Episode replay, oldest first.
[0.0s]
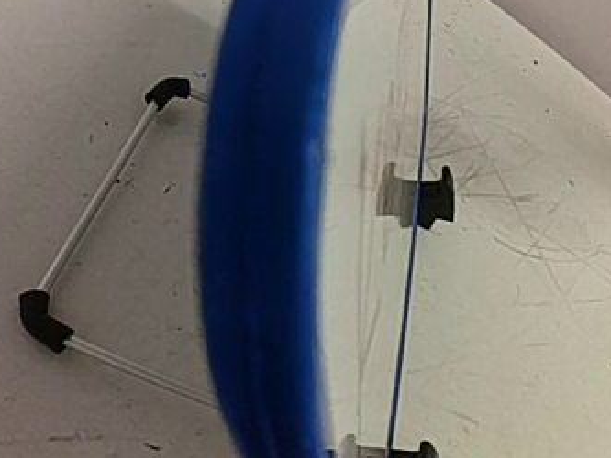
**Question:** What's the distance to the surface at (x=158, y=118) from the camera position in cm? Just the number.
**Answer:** 31

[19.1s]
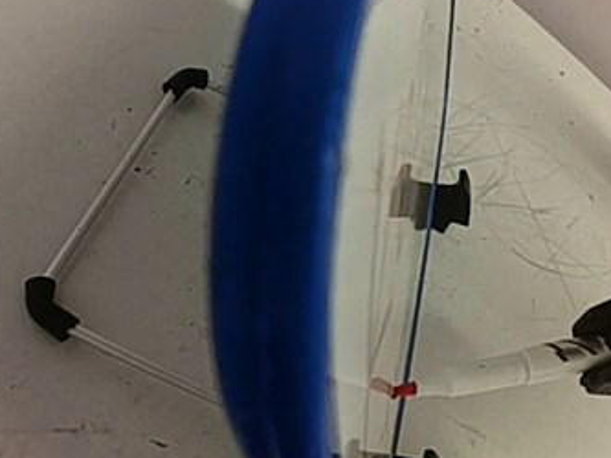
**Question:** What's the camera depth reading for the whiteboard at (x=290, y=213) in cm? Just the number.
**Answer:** 5

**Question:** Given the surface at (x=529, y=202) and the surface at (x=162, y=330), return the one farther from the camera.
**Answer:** surface at (x=529, y=202)

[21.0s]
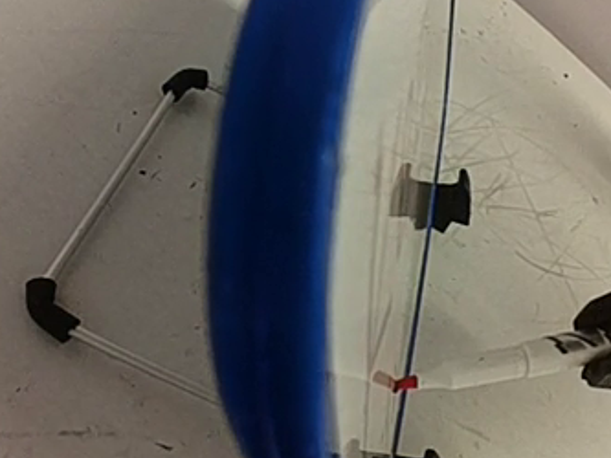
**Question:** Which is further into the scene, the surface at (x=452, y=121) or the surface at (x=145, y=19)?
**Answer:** surface at (x=452, y=121)

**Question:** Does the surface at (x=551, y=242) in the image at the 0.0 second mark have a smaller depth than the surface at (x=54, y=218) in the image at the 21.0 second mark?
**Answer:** No.

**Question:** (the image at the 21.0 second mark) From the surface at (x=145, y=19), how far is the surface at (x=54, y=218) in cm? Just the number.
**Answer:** 15

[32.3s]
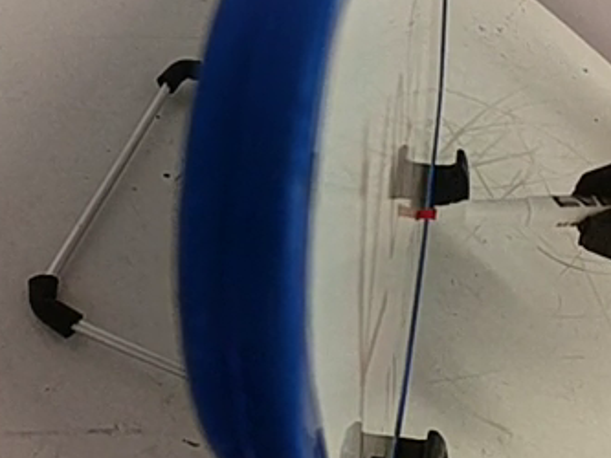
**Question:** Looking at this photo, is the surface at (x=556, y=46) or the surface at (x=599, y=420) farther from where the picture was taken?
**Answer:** surface at (x=556, y=46)

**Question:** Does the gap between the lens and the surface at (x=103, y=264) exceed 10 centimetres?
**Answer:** Yes.

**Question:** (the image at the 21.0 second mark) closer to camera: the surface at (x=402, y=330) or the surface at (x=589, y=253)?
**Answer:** surface at (x=402, y=330)

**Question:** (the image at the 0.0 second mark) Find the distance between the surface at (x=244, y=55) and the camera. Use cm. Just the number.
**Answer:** 4

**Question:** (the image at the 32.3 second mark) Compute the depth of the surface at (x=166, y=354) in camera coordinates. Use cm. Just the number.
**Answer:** 24

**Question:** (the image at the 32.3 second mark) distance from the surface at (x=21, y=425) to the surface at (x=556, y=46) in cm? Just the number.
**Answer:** 56

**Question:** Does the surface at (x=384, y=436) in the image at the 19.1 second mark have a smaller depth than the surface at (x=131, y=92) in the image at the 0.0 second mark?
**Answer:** Yes.

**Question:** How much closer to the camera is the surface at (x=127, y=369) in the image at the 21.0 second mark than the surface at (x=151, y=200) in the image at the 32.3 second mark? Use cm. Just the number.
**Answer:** 5

